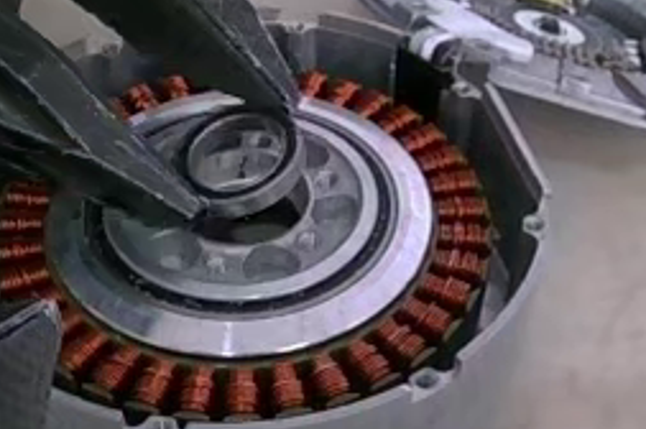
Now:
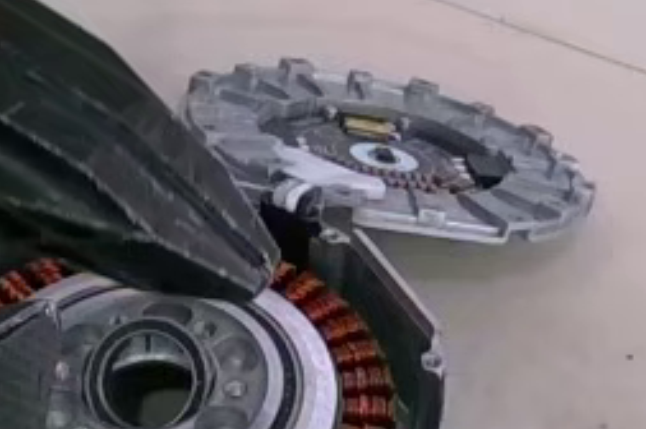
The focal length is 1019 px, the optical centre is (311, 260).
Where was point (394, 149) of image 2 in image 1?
[563, 21]
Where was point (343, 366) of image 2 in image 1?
[444, 218]
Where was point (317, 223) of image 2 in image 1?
[451, 74]
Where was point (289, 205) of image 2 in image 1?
[425, 52]
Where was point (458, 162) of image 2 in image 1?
[630, 44]
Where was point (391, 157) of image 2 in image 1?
[557, 28]
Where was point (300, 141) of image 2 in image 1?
out of view
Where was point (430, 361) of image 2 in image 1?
[531, 224]
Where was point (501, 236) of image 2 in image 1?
out of view
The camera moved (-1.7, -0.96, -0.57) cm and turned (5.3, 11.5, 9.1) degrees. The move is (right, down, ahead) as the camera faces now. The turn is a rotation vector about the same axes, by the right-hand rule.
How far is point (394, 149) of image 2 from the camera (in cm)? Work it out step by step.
Same point in image 1: (563, 21)
Lens distortion: small
With the camera's turn undone = (563, 21) rotated by (-5.3, -11.5, -9.1) degrees = (320, 104)
Parallax in x = 320 − 394 = -74 px
Pixels from centre = 320 − 311 = 9 px
Depth = (focal length × move right − pixels from centre × move ahead) / parallax = (1019 × (-1.7) − 9 × (-0.57)) / (-74) = (-1732.3 − (-5.13)) / (-74) = -1727.17 / (-74) = 23.3 cm
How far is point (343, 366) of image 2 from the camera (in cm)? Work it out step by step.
Same point in image 1: (444, 218)
Lens distortion: small
With the camera's turn undone = (444, 218) rotated by (-5.3, -11.5, -9.1) degrees = (239, 308)
Parallax in x = 239 − 343 = -104 px
Pixels from centre = 239 − 311 = -72 px
Depth = (focal length × move right − pixels from centre × move ahead) / parallax = (1019 × (-1.7) − (-72) × (-0.57)) / (-104) = (-1732.3 − 41.04) / (-104) = -1773.34 / (-104) = 17.1 cm
